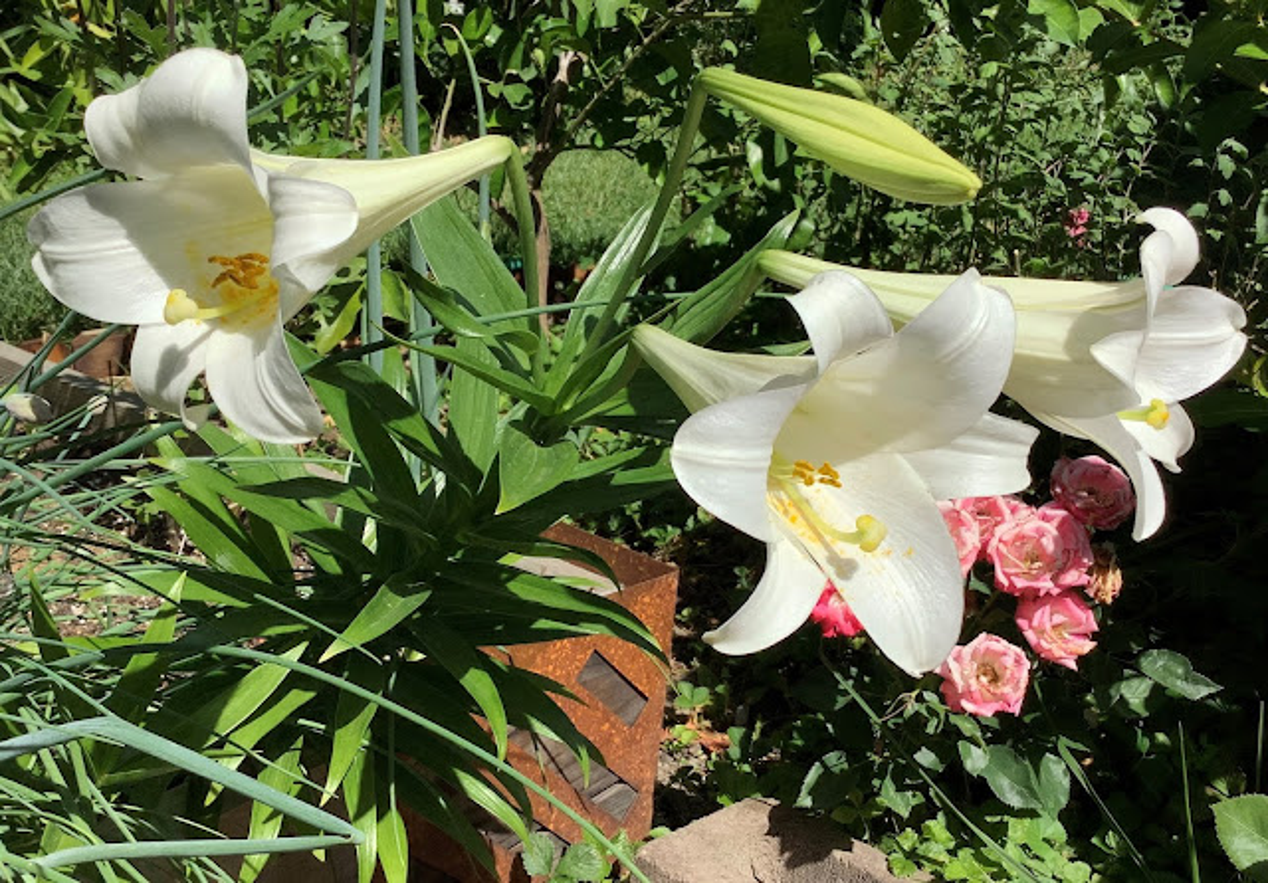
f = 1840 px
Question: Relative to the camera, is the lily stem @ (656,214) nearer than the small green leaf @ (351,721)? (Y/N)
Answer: Y.

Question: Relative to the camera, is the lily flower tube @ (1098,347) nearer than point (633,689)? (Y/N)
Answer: Y.

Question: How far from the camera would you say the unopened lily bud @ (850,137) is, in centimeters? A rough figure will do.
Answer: The range from the camera to the unopened lily bud @ (850,137) is 60 centimeters.

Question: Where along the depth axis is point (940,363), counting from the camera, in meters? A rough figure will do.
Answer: The depth of point (940,363) is 0.57 meters.

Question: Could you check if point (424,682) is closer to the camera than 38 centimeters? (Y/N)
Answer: N.

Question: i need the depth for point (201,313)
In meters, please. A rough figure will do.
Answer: Point (201,313) has a depth from the camera of 0.60 meters.

